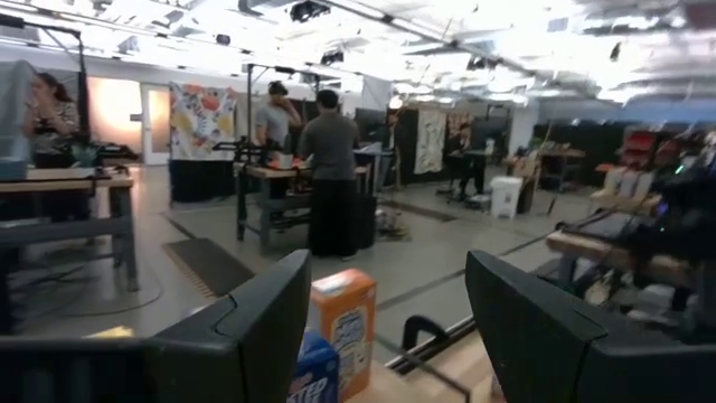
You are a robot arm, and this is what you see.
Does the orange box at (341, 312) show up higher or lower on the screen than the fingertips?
lower
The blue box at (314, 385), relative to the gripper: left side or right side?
left
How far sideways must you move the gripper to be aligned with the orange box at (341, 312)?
3cm left
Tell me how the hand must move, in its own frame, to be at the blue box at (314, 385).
4cm left, then 14cm down, then 9cm forward
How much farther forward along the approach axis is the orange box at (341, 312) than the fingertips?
19cm
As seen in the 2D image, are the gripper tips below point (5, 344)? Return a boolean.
false
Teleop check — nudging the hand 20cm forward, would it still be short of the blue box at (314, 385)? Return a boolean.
false
